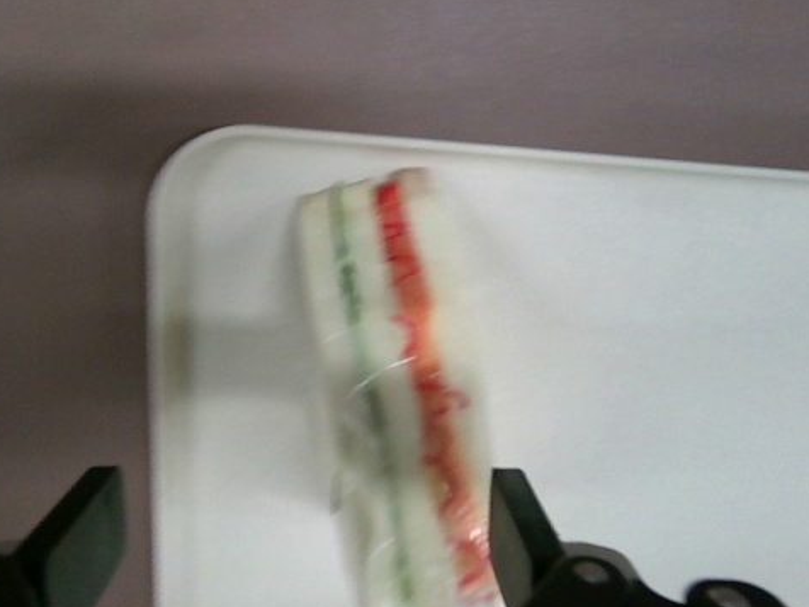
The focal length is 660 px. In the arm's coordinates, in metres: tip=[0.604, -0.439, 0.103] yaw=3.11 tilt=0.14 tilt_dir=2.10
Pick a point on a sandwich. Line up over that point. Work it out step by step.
Sandwich: pixel (400, 424)
Spot straight below the gripper: (310, 381)
Gap right in the picture ≈ 0.028 m
Gap up in the picture ≈ -0.008 m
Picture right, in the arm's axes = (cos(yaw), sin(yaw)) = (cos(3.11), sin(3.11)) = (-1.000, 0.032)
Picture up, in the arm's axes = (-sin(yaw), cos(yaw)) = (-0.032, -1.000)
Move = gap right × picture right + gap up × picture up = 0.028 × (-1.000, 0.032) + (-0.008) × (-0.032, -1.000) = (-0.028, 0.009) m
Target = tip + move = (0.604, -0.439) + (-0.028, 0.009) = (0.576, -0.430) m
Distance to move = √((-0.028)² + 0.009²) = 0.029 m
Lined up before moving (within 0.02 m)? 0.029 ≥ 0.02, so no
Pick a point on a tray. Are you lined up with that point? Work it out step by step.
Tray: pixel (697, 364)
Spot straight below the gripper: (310, 381)
Gap right in the picture ≈ 0.166 m
Gap up in the picture ≈ -0.023 m, after correcting for the viewing angle (in raw pixels, the point is above the landing spot)
Picture right, in the arm's axes = (cos(yaw), sin(yaw)) = (cos(3.11), sin(3.11)) = (-1.000, 0.032)
Picture up, in the arm's axes = (-sin(yaw), cos(yaw)) = (-0.032, -1.000)
Move = gap right × picture right + gap up × picture up = 0.166 × (-1.000, 0.032) + (-0.023) × (-0.032, -1.000) = (-0.165, 0.028) m
Target = tip + move = (0.604, -0.439) + (-0.165, 0.028) = (0.439, -0.411) m
Distance to move = √((-0.165)² + 0.028²) = 0.167 m
Lined up (within 0.02 m)? 0.167 ≥ 0.02, so no
